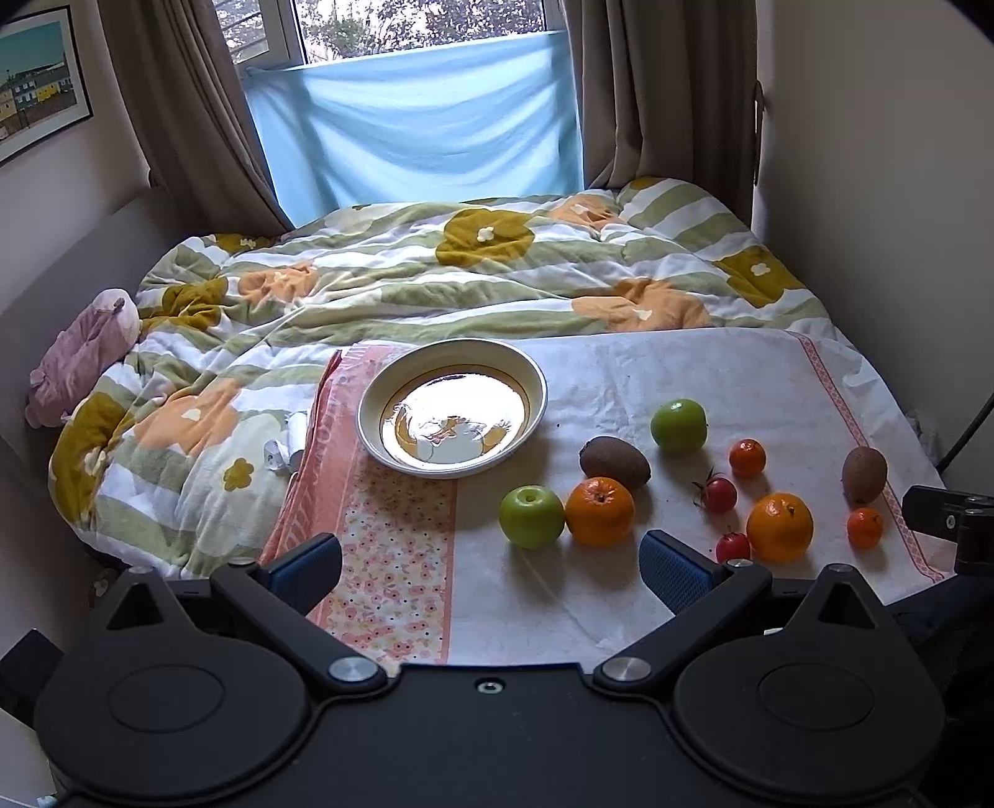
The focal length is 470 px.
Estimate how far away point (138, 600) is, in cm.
7.4
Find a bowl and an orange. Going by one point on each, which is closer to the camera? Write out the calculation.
Bowl: at (450, 408), depth ≈ 50.5 cm
Orange: at (598, 506), depth ≈ 35.8 cm
Comparison: 35.8 < 50.5
Closer to the camera: orange
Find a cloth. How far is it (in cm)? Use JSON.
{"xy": [467, 119], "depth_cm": 135.9}
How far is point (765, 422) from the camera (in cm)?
44.5
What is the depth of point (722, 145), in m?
1.199
